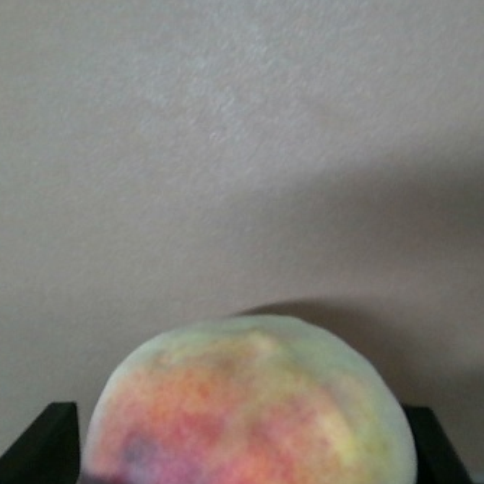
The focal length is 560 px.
Input: Please say distance from gripper finger tip until the orange-pink peach seen at [250, 438]. (Unit: mm)
Output: The fingertips are 59 mm from the orange-pink peach seen at [250, 438].
